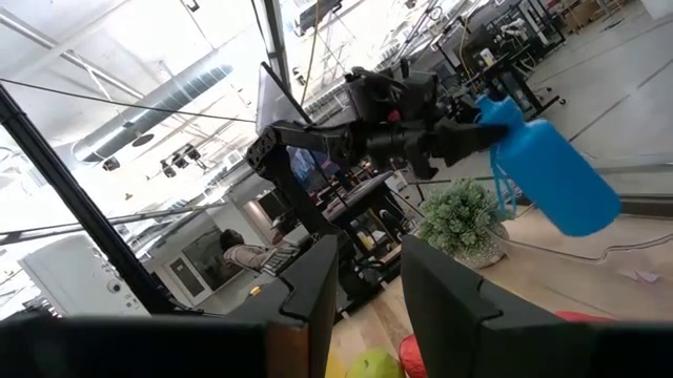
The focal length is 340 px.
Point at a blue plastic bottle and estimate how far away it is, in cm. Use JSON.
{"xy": [538, 159], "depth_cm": 38.2}
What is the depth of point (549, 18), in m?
4.71
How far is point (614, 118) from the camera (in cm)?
303.3
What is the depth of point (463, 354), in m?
0.06
